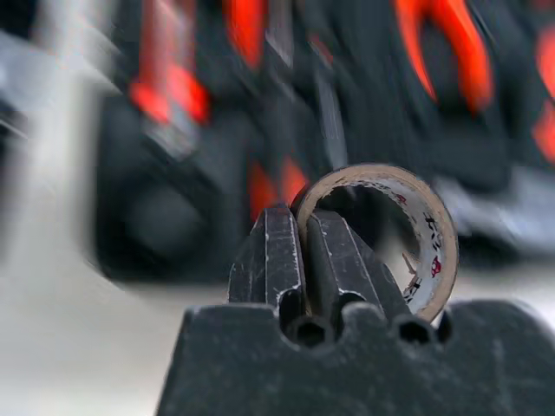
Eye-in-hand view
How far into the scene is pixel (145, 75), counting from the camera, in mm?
190 millimetres from the camera.

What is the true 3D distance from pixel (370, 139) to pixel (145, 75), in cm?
roughly 12.8 centimetres

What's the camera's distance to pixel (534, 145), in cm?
Close to 17.4 centimetres.

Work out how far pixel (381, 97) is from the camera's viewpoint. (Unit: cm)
I'd estimate 18.2 centimetres.

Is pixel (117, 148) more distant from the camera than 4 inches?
yes

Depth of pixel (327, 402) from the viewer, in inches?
I'd estimate 1.6 inches.

